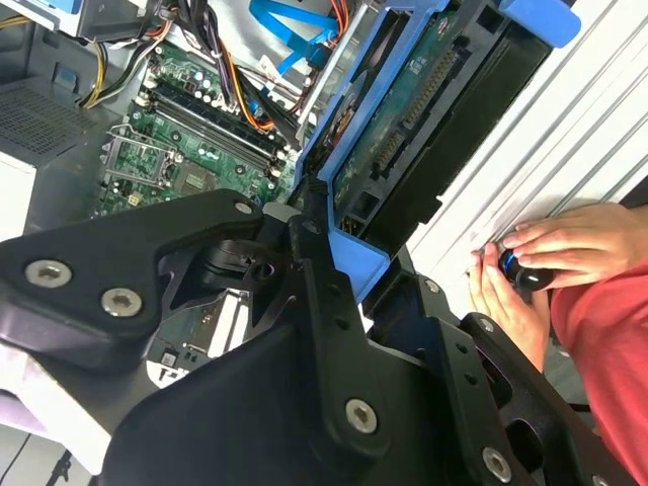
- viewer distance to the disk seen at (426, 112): 108 mm
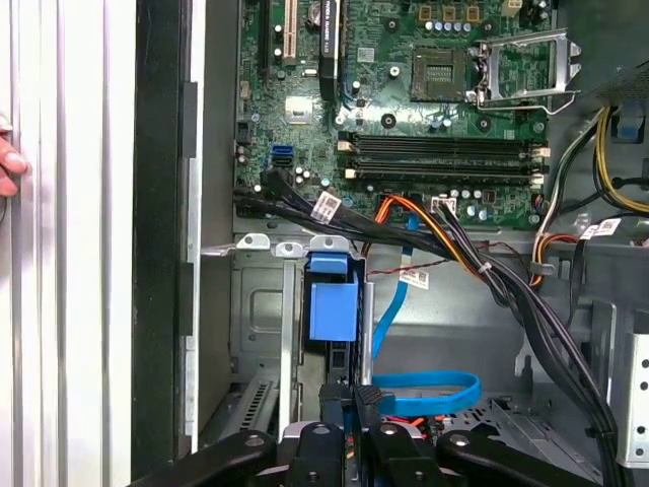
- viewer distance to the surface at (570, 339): 238 mm
